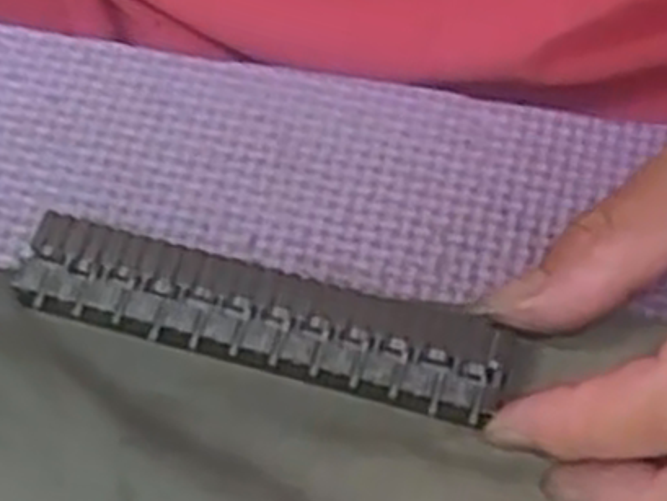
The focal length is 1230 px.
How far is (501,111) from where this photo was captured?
276mm

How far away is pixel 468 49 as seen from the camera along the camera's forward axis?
28.2cm

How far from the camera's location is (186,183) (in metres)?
0.269

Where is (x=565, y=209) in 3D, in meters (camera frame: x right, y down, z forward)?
(0.050, -0.009, 0.263)

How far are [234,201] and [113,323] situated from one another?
0.041 m

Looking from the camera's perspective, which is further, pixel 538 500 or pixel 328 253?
pixel 328 253

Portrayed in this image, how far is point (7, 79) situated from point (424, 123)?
9.5cm

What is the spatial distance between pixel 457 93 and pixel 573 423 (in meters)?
0.096

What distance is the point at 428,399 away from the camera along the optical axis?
0.761 ft

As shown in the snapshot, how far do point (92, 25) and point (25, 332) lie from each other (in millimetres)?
162

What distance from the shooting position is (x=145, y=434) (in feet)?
0.774

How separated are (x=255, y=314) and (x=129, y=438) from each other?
0.033 m

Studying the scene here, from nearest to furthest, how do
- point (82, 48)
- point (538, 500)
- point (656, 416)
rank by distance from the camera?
point (656, 416)
point (538, 500)
point (82, 48)

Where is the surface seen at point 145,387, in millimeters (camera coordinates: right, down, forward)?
(-36, 27, 242)

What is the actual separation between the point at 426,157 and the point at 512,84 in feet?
0.097

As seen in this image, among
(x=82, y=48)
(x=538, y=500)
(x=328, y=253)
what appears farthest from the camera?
(x=82, y=48)

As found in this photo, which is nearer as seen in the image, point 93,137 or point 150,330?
point 150,330

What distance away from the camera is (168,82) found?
0.922 ft

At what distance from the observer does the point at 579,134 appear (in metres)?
0.271

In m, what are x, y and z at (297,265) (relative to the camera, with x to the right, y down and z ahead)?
(-0.008, 0.003, 0.260)

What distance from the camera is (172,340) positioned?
240mm

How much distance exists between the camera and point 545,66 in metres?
0.281

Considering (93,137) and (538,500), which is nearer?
(538,500)
